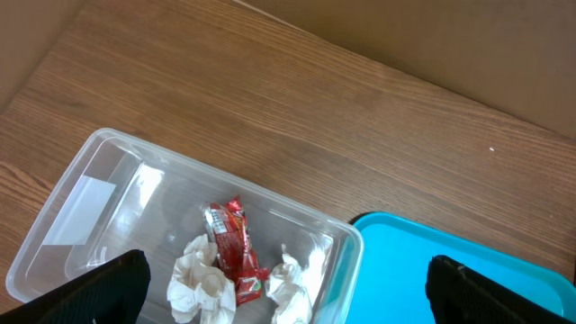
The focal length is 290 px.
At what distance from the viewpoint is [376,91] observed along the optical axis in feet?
1.478

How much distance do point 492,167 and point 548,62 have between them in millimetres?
150

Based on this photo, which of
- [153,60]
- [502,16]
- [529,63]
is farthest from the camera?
[153,60]

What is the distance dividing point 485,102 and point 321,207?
300mm

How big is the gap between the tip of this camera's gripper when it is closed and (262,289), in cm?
30.1

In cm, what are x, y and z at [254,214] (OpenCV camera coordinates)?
(-4.7, 7.0, 39.7)

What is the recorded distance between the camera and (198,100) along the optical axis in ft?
1.459

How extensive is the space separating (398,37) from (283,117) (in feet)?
0.644

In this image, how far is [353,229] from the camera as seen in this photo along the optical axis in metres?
0.291

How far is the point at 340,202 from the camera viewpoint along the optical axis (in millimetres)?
406

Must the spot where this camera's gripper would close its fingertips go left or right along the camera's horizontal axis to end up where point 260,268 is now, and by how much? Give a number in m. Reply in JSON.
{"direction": "left", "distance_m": 0.033}

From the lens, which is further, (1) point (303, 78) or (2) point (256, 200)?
(1) point (303, 78)

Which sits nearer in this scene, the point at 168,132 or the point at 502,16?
the point at 502,16

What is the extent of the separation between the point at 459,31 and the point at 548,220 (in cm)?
28.9

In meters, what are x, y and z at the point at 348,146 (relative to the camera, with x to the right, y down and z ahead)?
(0.087, -0.024, 0.428)

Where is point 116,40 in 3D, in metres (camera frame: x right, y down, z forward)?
(-0.280, -0.198, 0.469)

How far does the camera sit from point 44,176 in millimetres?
413

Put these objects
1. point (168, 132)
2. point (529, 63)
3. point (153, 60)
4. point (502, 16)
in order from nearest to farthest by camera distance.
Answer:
point (502, 16) → point (529, 63) → point (168, 132) → point (153, 60)

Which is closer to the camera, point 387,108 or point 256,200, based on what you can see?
point 256,200

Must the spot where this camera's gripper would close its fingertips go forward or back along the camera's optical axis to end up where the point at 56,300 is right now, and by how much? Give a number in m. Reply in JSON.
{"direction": "back", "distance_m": 0.034}

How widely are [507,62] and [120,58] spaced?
0.551 m

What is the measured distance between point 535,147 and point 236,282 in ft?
1.526

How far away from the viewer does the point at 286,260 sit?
0.334 m

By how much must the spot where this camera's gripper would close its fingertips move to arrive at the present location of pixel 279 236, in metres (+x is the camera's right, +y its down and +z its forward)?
(-0.012, 0.064, 0.296)

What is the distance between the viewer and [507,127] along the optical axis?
1.431 feet

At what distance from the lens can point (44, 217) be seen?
0.967 ft

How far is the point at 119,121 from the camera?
0.435 m
